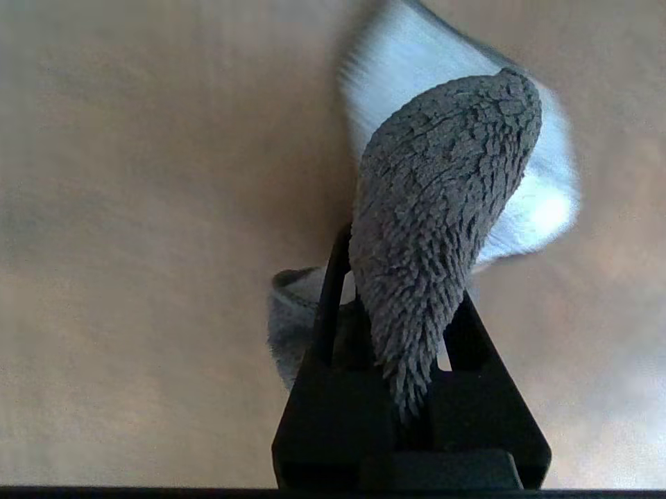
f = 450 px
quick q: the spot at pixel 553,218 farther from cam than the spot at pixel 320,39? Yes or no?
yes
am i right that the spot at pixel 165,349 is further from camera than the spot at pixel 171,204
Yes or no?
yes
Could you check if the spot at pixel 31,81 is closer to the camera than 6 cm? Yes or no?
no
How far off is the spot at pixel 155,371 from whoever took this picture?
about 19.7 cm
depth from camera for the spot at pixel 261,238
about 18.7 cm
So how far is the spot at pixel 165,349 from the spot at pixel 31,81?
about 11.1 cm
